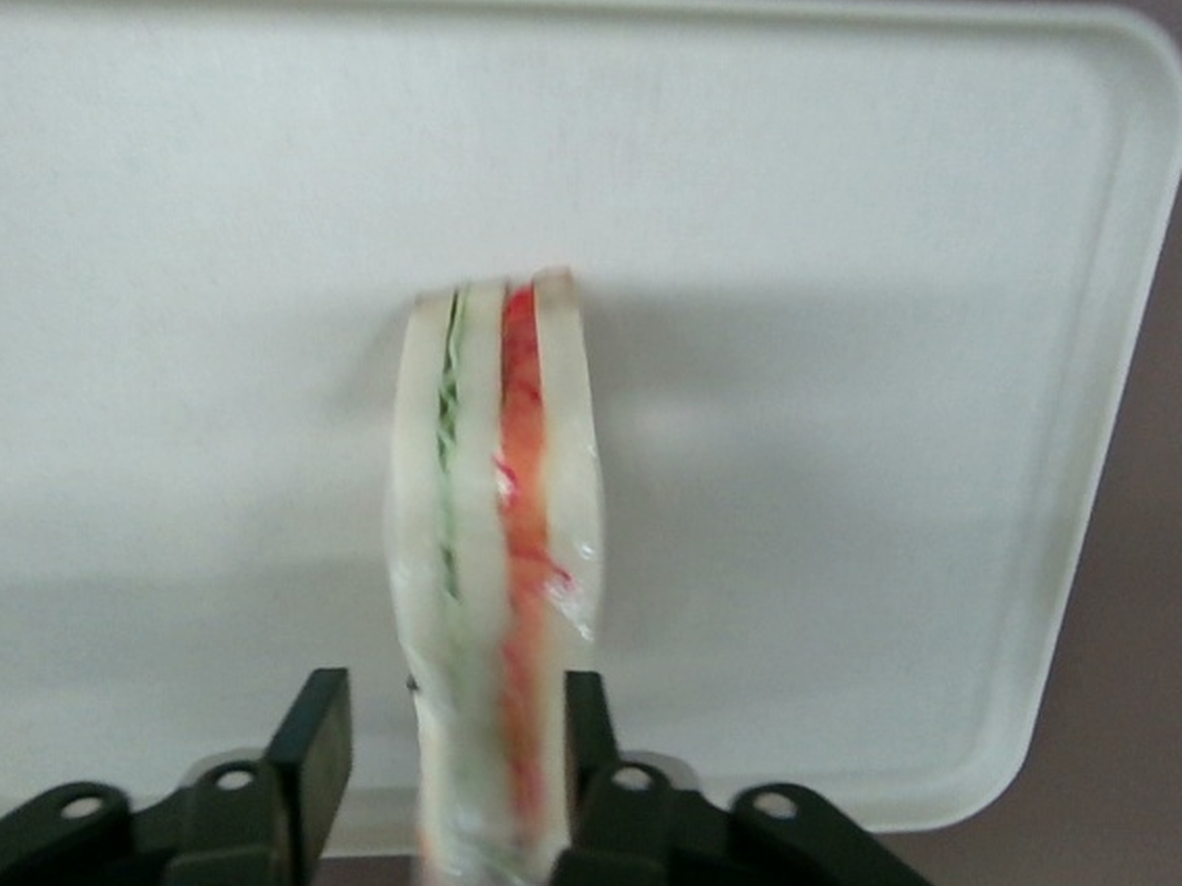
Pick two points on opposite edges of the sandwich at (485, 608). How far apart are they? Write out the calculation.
Physical size ≈ 4.6 cm
Edges: (395, 614), (599, 601)
Apparent size = √((599 − 395)² + (614 − 601)²) = 204 px
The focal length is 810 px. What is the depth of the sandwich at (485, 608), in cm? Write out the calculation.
Distance from the camera = focal length × physical size / apparent size = 810 × 4.6 / 204 = 18.3 cm
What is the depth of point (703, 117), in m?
0.216
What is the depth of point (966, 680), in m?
0.281
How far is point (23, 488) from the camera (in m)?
0.236
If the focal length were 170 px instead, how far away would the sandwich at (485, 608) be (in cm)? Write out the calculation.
Distance from the camera = focal length × physical size / apparent size = 170 × 4.6 / 204 = 3.8 cm
